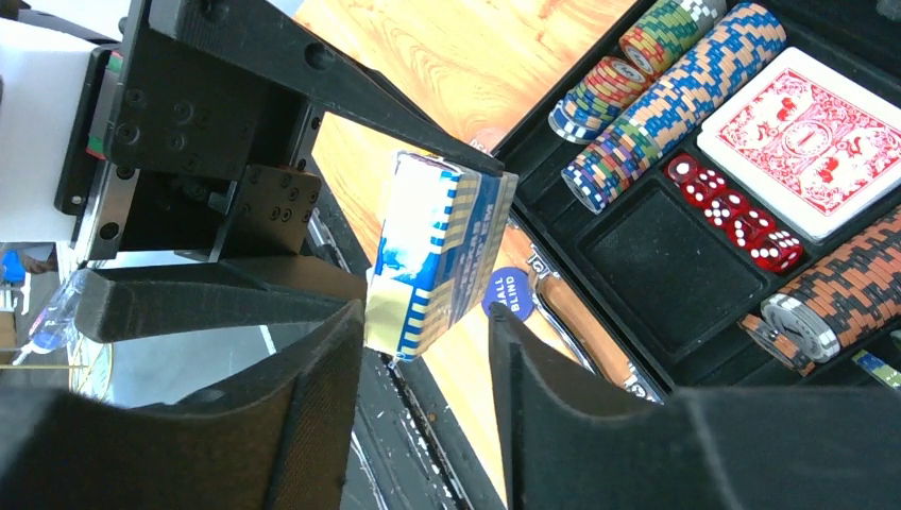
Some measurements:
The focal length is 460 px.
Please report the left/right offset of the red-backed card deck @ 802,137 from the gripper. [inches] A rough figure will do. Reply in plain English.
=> The left/right gap between the gripper fingers and the red-backed card deck @ 802,137 measures 8 in to the right.
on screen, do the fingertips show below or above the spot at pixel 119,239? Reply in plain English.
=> In the image, the fingertips are below the spot at pixel 119,239.
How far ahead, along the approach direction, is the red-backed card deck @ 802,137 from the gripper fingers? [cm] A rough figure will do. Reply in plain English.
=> Ignoring sideways offset, the red-backed card deck @ 802,137 is ahead of the fingertips along the approach axis by 13 cm.
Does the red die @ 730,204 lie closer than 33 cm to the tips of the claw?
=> yes
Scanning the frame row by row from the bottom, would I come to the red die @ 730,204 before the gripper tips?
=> No.
